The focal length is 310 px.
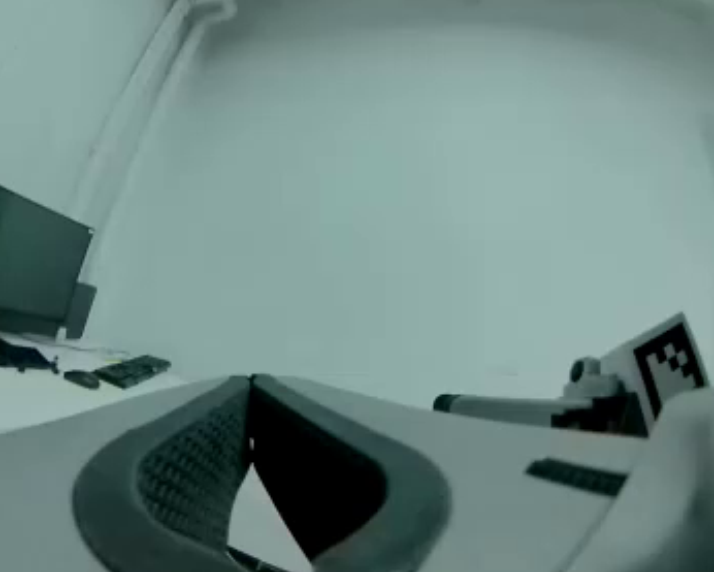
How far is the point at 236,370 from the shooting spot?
3.897 feet

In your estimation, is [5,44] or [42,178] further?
[42,178]

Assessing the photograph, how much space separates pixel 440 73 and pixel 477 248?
0.89m

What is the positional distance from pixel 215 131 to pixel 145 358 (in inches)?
47.21

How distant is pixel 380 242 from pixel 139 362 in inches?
41.74

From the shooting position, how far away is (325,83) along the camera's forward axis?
139.8cm

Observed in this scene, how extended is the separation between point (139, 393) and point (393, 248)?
3.404 ft

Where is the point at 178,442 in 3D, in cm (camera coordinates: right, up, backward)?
(-4.1, -4.2, -6.7)

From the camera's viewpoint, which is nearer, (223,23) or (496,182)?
(496,182)

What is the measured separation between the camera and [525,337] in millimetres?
1187

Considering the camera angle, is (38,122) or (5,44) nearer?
(5,44)

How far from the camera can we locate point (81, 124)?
0.81 m

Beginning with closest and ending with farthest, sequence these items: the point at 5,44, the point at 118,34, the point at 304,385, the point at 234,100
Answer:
1. the point at 304,385
2. the point at 5,44
3. the point at 118,34
4. the point at 234,100

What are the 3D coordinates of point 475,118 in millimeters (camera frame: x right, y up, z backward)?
(578, 725, -1327)

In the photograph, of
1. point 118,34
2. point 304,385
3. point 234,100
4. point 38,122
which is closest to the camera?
point 304,385

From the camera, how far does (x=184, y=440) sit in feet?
0.23

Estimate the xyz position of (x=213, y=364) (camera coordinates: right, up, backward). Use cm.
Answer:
(-57.2, -34.5, -119.3)

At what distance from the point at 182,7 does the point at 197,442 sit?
2.00 m

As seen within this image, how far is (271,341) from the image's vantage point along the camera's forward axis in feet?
3.97

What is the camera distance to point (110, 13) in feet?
2.40

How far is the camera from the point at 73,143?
804 millimetres

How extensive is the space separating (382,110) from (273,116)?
54.5 centimetres

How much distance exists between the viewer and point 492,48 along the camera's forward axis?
1392 millimetres
